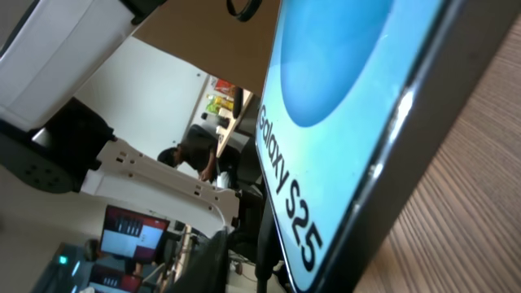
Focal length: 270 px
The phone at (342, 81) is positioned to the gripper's right.
